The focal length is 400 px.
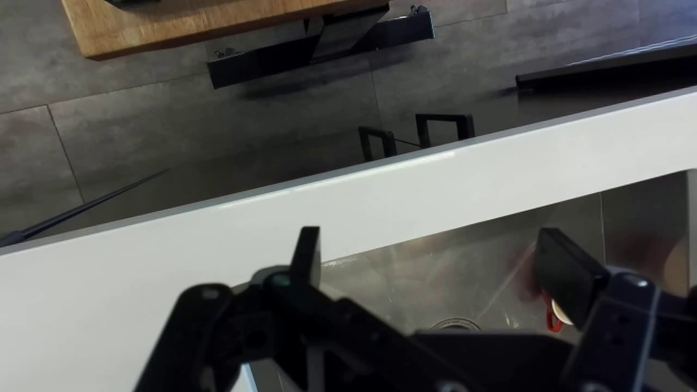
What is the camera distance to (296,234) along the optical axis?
1.330ft

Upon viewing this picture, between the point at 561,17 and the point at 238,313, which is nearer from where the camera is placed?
the point at 238,313

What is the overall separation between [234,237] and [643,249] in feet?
1.965

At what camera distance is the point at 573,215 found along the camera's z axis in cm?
64.5

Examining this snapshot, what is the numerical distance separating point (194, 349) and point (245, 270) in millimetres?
330

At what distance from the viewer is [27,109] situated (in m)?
1.084

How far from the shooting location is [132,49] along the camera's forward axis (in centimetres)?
36.8

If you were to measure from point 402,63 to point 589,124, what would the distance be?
851 millimetres

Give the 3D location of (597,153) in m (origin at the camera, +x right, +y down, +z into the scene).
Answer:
(0.269, -0.048, 0.437)

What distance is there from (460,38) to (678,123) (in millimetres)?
872

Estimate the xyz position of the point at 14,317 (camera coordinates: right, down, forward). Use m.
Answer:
(-0.323, 0.116, 0.384)

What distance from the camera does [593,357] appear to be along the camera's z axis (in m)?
0.077

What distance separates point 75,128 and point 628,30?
170.8 centimetres

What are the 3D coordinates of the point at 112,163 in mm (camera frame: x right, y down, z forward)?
(-680, -97, 1143)

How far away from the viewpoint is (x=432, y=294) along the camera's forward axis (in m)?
0.640

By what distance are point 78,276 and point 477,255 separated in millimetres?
528

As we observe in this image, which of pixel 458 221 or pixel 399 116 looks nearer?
pixel 458 221

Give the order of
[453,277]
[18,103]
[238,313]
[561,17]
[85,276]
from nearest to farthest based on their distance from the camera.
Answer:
1. [238,313]
2. [85,276]
3. [453,277]
4. [18,103]
5. [561,17]

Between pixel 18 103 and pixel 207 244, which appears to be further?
pixel 18 103

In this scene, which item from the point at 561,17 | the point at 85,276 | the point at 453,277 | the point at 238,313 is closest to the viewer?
the point at 238,313

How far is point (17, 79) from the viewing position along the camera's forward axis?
106.6cm

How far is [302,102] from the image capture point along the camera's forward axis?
3.885 ft

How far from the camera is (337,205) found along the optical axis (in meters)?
0.405
